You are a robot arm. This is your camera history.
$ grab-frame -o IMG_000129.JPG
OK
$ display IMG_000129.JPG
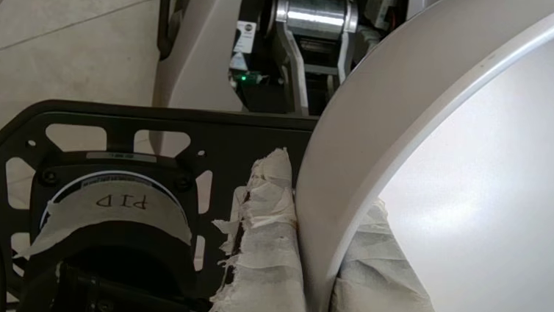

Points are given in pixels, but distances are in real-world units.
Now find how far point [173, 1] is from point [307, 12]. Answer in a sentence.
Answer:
It comes to 24.3 centimetres.
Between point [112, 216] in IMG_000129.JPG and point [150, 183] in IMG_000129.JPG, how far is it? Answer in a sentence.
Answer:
It comes to 5.7 centimetres.
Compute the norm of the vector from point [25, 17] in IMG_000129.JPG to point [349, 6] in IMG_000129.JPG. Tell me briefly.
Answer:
64.8 centimetres
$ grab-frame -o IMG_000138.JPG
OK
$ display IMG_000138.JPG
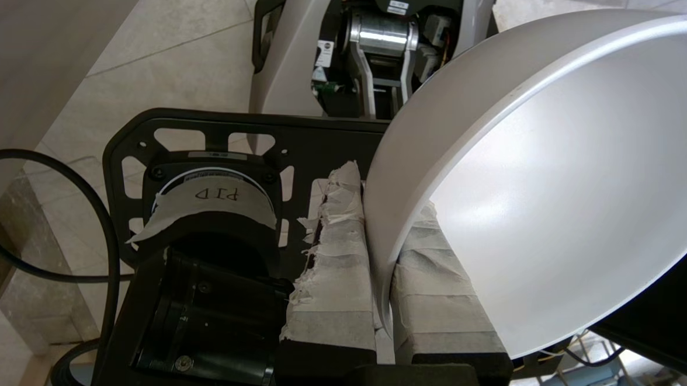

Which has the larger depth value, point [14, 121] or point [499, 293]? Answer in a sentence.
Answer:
I'd go with point [14, 121].
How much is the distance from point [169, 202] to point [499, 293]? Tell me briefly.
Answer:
Roughly 19.9 centimetres in a straight line.
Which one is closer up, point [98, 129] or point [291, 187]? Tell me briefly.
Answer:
point [291, 187]
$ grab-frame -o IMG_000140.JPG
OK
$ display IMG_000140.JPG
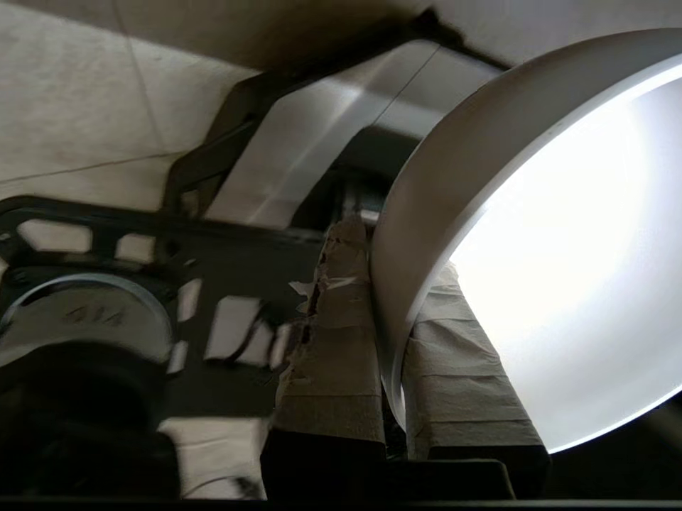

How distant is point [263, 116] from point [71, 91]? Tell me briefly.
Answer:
Best guess: 30.4 centimetres.
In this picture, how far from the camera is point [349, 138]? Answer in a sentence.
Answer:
Point [349, 138] sits about 46.1 centimetres away.
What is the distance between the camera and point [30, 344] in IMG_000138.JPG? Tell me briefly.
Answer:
Close to 158.0 centimetres.
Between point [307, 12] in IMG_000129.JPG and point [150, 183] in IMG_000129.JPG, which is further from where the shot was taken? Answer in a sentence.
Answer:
My answer is point [307, 12] in IMG_000129.JPG.
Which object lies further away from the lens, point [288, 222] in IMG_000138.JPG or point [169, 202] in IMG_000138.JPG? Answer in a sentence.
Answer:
Point [288, 222] in IMG_000138.JPG is more distant.
